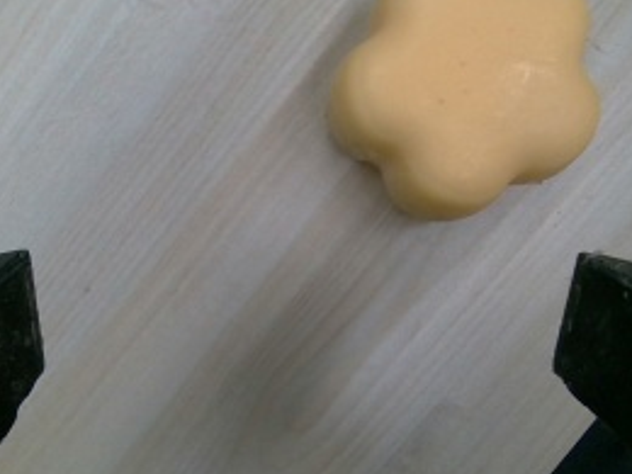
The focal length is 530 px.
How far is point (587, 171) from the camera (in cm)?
15.4
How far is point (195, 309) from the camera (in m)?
0.16
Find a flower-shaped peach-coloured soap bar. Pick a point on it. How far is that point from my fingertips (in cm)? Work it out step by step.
Where the fingertips would meet: pixel (310, 300), depth ≈ 11.2 cm
Flower-shaped peach-coloured soap bar: pixel (465, 103), depth ≈ 12.1 cm
Ahead = object depth - fingertip depth = 12.1 - 11.2 = 0.9 cm
Right of the fingertips ≈ 3.7 cm
Down from the fingertips ≈ -4.5 cm
Distance = √(ahead² + right² + down²) = √(0.9² + 3.7² + (-4.5)²) = 5.9 cm
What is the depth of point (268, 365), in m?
0.16
